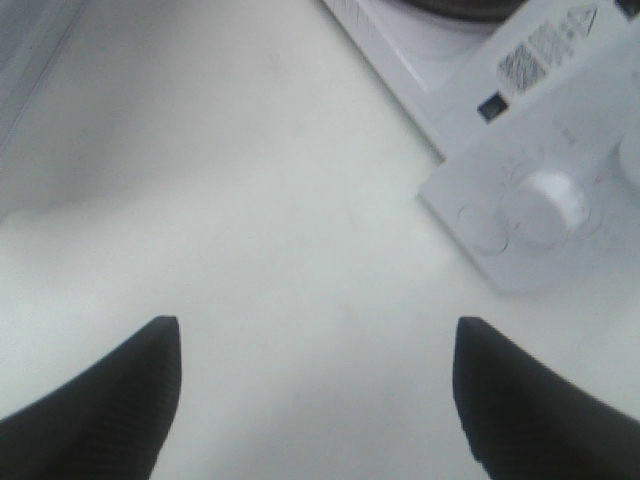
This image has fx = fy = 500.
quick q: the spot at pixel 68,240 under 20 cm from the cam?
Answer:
no
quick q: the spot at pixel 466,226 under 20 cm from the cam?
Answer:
no
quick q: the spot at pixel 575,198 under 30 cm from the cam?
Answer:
yes
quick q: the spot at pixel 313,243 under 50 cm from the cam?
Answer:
yes
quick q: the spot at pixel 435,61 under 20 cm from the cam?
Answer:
no
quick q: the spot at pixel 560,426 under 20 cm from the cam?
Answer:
yes
